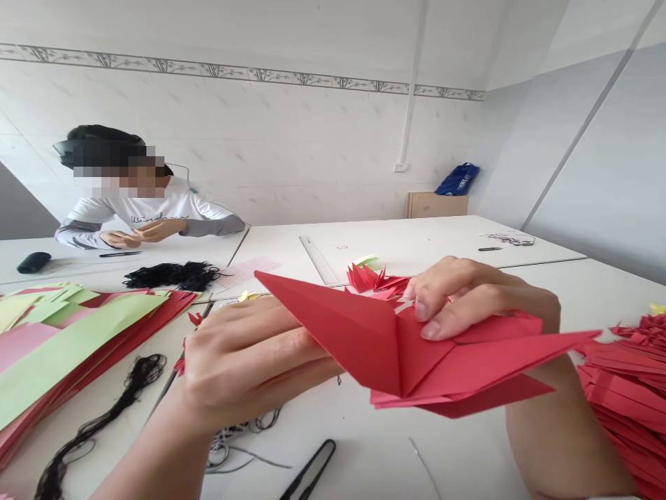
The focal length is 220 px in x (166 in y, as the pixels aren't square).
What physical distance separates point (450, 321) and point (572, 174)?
5.649 ft

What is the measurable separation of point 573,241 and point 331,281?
1.604 meters

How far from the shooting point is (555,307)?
0.109 m

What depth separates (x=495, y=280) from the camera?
4.61 inches

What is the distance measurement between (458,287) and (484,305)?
18 millimetres

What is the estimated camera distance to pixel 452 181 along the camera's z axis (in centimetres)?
198.6

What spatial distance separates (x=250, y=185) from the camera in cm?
197.0

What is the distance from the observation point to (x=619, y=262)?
0.978m

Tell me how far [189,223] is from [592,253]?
6.674ft

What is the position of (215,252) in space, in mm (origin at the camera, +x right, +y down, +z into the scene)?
(-408, 13, 837)

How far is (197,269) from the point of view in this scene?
65.9 centimetres

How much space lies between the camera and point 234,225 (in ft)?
3.256

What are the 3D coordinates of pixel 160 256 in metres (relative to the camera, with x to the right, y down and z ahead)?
(-0.575, 0.031, 0.826)

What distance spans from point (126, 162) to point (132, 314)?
0.682m

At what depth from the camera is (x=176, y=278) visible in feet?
2.035

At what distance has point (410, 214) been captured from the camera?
2173mm

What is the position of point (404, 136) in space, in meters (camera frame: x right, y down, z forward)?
(0.590, -1.232, 1.736)
